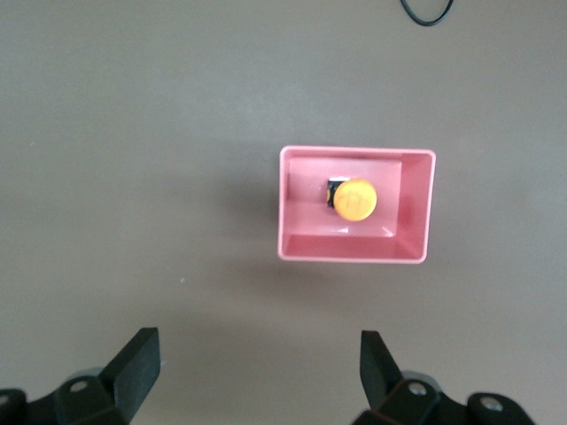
camera to the surface at (438, 360) distance pls
[A] 9.3 inches
[B] 16.8 inches
=> B
Which is farther out, the surface at (208, 381) or the surface at (106, 390)?
[A] the surface at (208, 381)
[B] the surface at (106, 390)
=> A
Looking at this photo, what's the depth of the surface at (228, 144)?
[A] 15.1 inches
[B] 4.6 inches
[C] 27.3 inches
[D] 8.4 inches
=> A
Along the viewing direction, how far away is the surface at (552, 173)?
[A] 9.3 inches
[B] 15.1 inches
=> B
What depth does the camera see the surface at (310, 166) at?
[A] 15.2 inches
[B] 9.7 inches
=> A
Depth reading at the surface at (112, 295)?
[A] 16.4 inches
[B] 32.0 inches
[C] 8.4 inches
=> A
